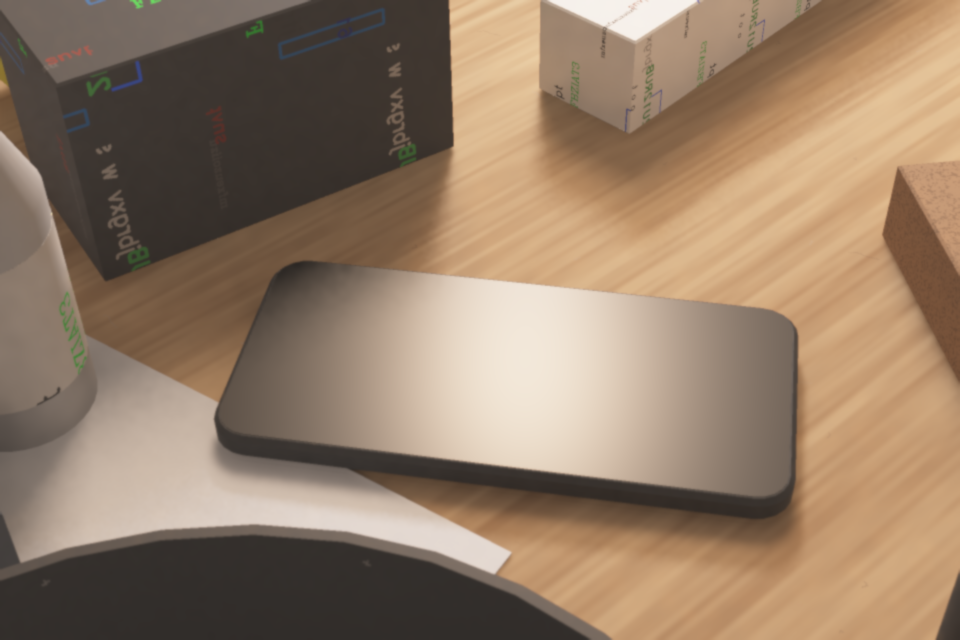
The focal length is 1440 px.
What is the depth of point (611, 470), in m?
0.38
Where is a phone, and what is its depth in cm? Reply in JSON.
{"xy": [520, 388], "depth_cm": 40.4}
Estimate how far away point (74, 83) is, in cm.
40.6
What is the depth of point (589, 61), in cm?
50.2
